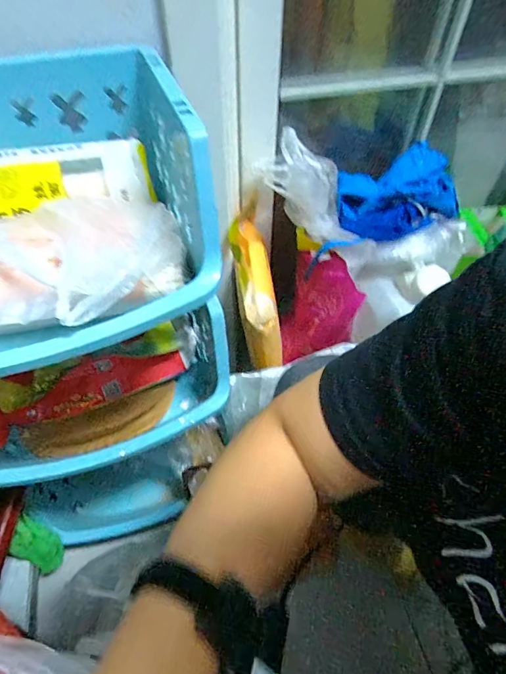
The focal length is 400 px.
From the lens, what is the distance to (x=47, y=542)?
2.191 ft

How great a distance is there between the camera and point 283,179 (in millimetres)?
633

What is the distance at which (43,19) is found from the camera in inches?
18.90

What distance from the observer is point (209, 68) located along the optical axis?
23.09 inches

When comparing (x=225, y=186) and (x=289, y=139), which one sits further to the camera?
(x=225, y=186)

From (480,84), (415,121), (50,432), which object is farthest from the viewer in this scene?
(415,121)

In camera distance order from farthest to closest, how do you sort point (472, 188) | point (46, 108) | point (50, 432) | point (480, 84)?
point (472, 188)
point (480, 84)
point (50, 432)
point (46, 108)

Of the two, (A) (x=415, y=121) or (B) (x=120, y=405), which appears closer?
(B) (x=120, y=405)

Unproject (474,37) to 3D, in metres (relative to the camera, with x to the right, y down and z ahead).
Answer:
(0.373, -0.503, 0.667)

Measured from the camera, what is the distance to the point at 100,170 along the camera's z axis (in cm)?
45.7

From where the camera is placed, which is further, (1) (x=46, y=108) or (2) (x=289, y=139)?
(2) (x=289, y=139)

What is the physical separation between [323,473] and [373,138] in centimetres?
73.8

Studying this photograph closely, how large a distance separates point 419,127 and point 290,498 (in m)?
0.788

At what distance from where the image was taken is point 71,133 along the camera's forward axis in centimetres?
46.7

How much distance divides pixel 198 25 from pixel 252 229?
309 mm

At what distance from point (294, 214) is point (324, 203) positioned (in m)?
0.053

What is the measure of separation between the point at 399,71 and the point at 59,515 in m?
0.959

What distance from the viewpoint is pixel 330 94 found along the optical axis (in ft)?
2.086

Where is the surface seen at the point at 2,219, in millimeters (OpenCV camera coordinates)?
(-285, -134, 451)

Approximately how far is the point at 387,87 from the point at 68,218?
21.03 inches

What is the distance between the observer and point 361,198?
0.686 m

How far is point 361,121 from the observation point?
2.412 feet

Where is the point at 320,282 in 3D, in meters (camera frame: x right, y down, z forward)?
(0.124, -0.100, 0.732)
